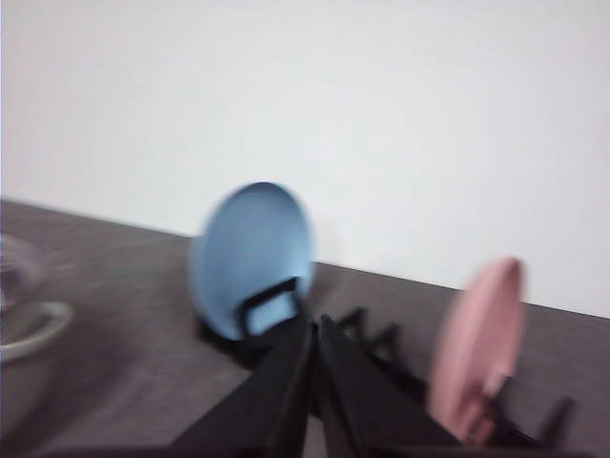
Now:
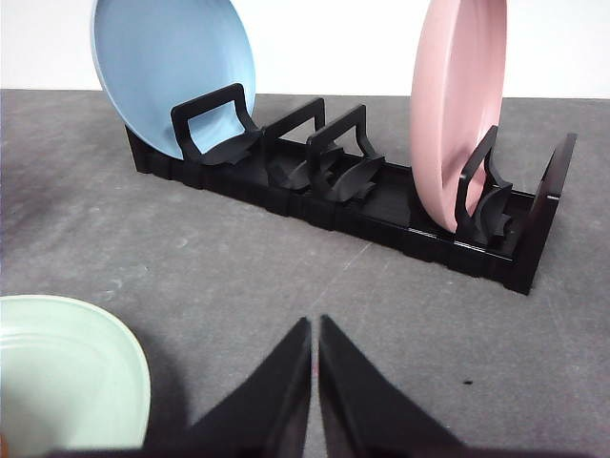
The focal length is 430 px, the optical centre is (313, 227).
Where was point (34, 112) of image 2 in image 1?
[124, 251]
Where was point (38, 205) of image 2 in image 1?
[113, 364]
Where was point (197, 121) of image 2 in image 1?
[256, 306]
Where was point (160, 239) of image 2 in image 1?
hidden
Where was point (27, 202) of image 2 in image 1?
[104, 358]
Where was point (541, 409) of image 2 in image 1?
out of view
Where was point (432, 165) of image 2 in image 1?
hidden
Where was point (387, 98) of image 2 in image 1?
[424, 287]
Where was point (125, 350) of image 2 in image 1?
out of view
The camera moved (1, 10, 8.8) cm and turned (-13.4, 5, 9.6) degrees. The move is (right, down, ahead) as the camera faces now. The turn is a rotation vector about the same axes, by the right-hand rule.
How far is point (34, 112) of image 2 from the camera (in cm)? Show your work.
In image 1: (124, 251)
Lens distortion: small
Corrected for the turn = (124, 251) rotated by (13.4, -5, -9.6) degrees = (75, 185)
Disparity in y = 185 - 112 = 73 px
Pixels from centre = 185 - 227 = -42 px
Depth = (focal length * move down - pixels from centre * move ahead) / disparity = (430 * 10 - (-42) * 8.8) / 73 = (4300 - (-369.6)) / 73 = 4669.6 / 73 = 64.0 cm
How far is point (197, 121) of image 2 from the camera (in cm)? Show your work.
In image 1: (256, 306)
Lens distortion: small
Corrected for the turn = (256, 306) rotated by (13.4, -5, -9.6) degrees = (224, 217)
Disparity in y = 217 - 121 = 96 px
Pixels from centre = 217 - 227 = -10 px
Depth = (focal length * move down - pixels from centre * move ahead) / disparity = (430 * 10 - (-10) * 8.8) / 96 = (4300 - (-88)) / 96 = 4388 / 96 = 45.7 cm
